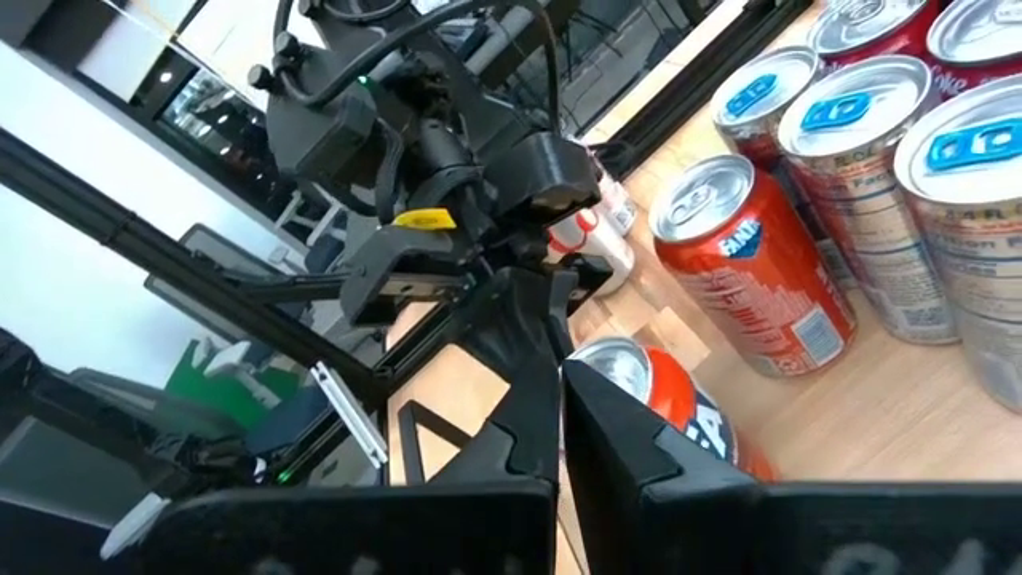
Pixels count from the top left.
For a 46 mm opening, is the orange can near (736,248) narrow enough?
no
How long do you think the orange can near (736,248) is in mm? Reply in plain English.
Roughly 125 mm.
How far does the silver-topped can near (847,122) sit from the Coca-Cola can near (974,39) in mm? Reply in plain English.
approx 55 mm
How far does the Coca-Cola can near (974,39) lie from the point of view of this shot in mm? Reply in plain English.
It's 194 mm away.
